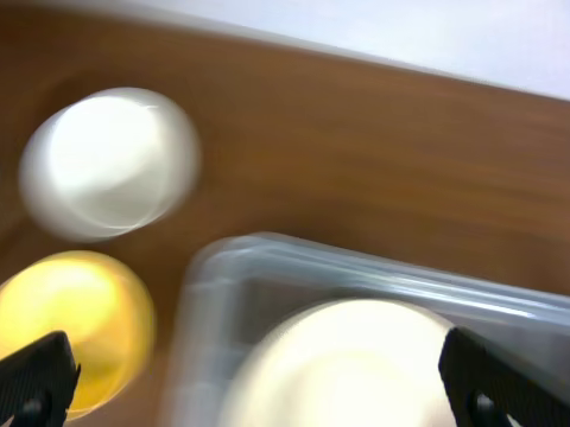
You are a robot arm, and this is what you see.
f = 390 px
### fingers to the yellow bowl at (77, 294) how far
Round it.
Looks like 29 centimetres.

### fingers to the container at (263, 276) how far
Round it.
Looks like 25 centimetres.

